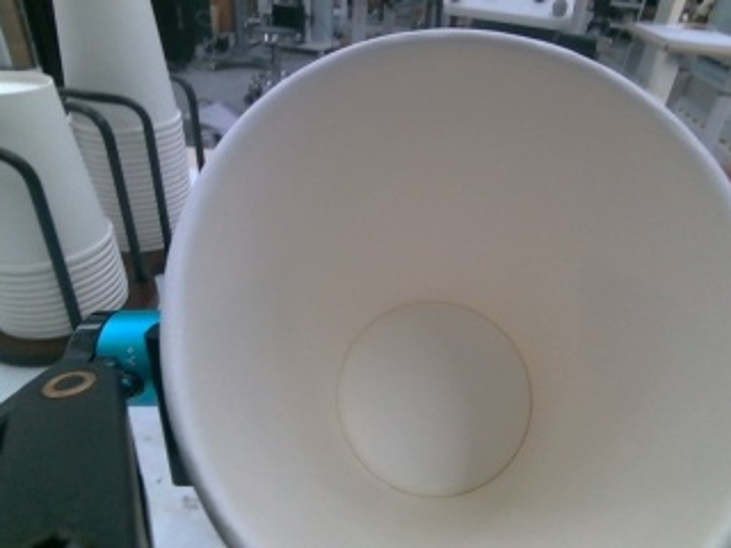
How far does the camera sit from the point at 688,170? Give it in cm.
Around 7.7 centimetres.

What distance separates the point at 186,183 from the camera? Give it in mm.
Its depth is about 393 millimetres.

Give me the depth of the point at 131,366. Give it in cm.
I'd estimate 8.5 centimetres.

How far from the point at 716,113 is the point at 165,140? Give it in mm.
Estimated: 2949 millimetres.

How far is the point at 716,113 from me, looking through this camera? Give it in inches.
Depth: 96.5 inches.

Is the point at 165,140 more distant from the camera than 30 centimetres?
yes

